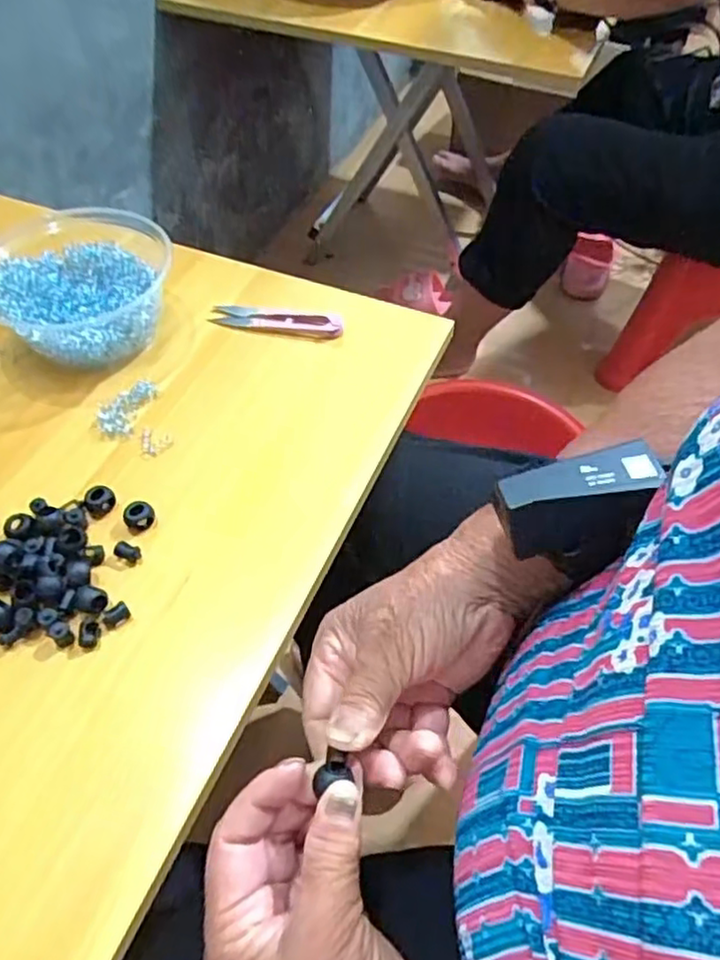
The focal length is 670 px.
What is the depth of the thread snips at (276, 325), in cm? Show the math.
Edges: (212, 315), (343, 329)
Actual size: about 10.0 cm
Size in the image = sqrt((343 - 212)^2 + (329 - 315)^2) = 132 px
Depth = focal length * actual size / size in the image = 670 * 10.0 / 132 = 50.8 cm
